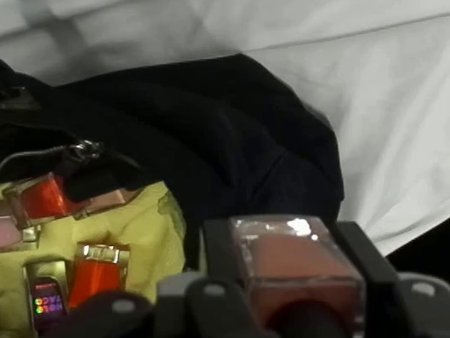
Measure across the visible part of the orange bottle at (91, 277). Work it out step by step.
Real size ≈ 3.3 cm
Endpoints: (73, 275), (124, 282)
Size in the image = √((124 − 73)² + (282 − 275)²) = 51 px
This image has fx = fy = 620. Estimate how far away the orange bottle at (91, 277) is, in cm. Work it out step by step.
Depth = focal length × real size / size in the image = 620 × 3.3 / 51 = 40.1 cm
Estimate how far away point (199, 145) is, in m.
0.26
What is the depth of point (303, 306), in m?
0.14
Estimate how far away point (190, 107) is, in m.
0.29
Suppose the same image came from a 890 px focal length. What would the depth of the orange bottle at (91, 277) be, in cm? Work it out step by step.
Depth = focal length × real size / size in the image = 890 × 3.3 / 51 = 57.6 cm
